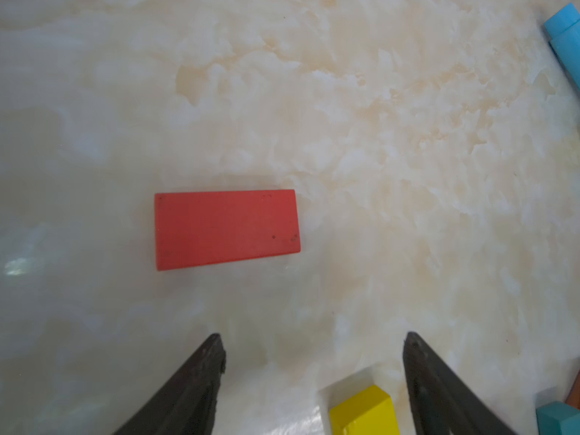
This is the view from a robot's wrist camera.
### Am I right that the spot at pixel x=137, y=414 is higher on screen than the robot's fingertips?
no

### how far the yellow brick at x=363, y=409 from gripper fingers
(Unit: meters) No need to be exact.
0.06

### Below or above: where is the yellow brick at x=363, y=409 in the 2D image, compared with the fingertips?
below

